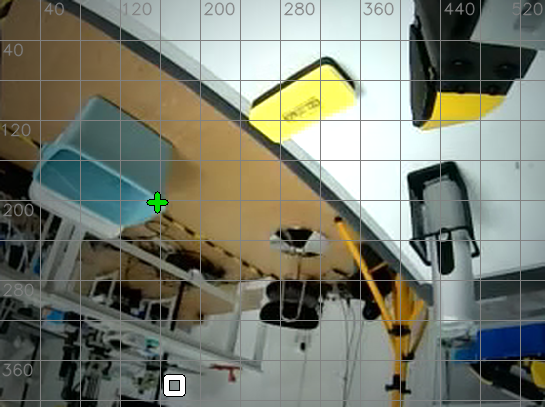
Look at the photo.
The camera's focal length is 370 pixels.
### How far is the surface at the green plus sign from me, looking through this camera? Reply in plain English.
About 1.47 m.

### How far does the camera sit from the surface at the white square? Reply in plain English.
Looks like 3.63 m.

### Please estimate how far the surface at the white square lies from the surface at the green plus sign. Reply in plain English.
Straight line: 3.03 m.

